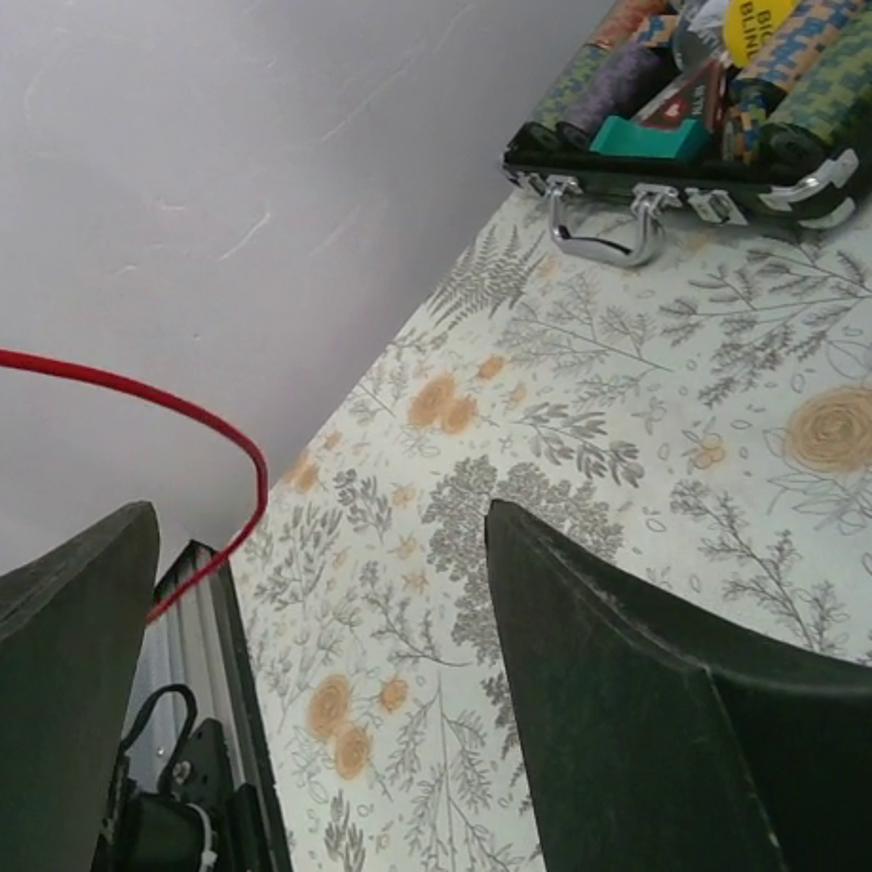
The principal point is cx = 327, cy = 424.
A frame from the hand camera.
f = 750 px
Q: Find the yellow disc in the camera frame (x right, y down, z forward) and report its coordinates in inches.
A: (9.5, -9.2, 16.1)
